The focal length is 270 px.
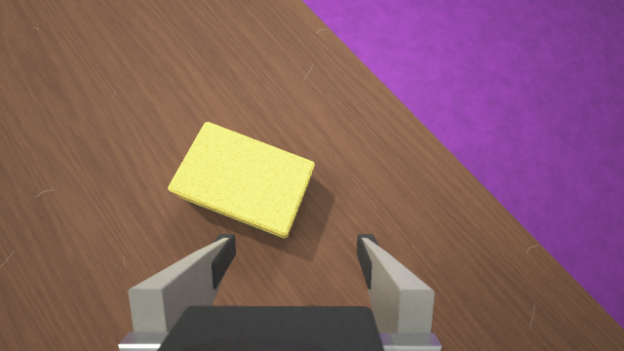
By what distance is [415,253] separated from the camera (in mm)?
250

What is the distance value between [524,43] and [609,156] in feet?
2.00

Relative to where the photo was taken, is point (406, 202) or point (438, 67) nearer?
point (406, 202)

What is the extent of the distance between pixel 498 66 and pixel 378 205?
4.407 ft

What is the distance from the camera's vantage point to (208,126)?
228 mm

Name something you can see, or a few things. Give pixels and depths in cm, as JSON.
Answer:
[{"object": "sponge", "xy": [243, 179], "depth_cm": 21.7}]

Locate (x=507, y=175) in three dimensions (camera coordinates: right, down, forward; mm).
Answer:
(760, 2, 1067)

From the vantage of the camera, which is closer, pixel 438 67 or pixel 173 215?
pixel 173 215

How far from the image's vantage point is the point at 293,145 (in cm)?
27.1

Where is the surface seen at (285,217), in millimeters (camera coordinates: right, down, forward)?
(-21, 33, 211)

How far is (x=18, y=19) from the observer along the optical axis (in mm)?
289

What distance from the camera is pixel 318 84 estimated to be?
0.30 meters

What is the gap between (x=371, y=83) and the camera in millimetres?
302

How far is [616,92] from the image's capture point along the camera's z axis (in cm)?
124.3

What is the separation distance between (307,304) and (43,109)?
1.003ft

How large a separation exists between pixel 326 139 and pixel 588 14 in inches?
76.06

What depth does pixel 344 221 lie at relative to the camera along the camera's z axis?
0.25 meters

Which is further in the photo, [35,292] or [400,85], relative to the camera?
[400,85]
